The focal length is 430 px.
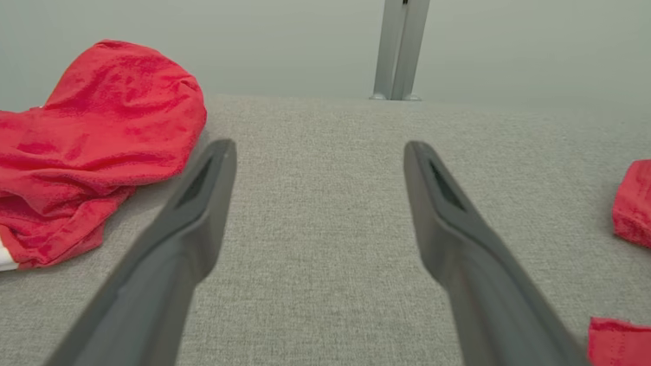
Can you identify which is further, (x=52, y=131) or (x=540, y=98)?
(x=540, y=98)

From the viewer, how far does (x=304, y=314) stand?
0.789 ft

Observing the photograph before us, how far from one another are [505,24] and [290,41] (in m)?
0.388

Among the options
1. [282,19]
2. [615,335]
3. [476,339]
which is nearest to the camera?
[476,339]

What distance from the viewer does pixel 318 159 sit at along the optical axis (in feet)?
1.175

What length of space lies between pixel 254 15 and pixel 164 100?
0.424 metres

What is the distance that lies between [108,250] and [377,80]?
625mm

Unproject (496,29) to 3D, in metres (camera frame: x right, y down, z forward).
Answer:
(0.310, -0.278, 0.751)

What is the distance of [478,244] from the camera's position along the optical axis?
79mm

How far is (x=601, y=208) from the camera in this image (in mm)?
331

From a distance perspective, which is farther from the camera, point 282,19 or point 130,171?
point 282,19

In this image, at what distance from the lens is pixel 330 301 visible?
248 mm

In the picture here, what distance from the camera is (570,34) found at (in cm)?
76.5

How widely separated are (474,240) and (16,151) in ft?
1.025

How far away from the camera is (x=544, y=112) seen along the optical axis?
48.2cm

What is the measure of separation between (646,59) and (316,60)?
25.17 inches

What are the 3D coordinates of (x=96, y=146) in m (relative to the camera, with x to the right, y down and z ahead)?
(-0.168, -0.026, 0.300)

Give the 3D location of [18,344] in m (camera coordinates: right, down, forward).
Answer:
(-0.156, 0.083, 0.215)

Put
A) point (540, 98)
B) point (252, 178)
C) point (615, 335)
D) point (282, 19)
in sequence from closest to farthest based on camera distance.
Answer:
point (615, 335) < point (252, 178) < point (282, 19) < point (540, 98)

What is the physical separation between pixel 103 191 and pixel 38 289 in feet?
0.218

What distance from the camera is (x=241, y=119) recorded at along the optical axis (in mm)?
411

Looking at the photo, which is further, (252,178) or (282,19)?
(282,19)

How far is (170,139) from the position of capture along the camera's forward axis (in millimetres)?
311
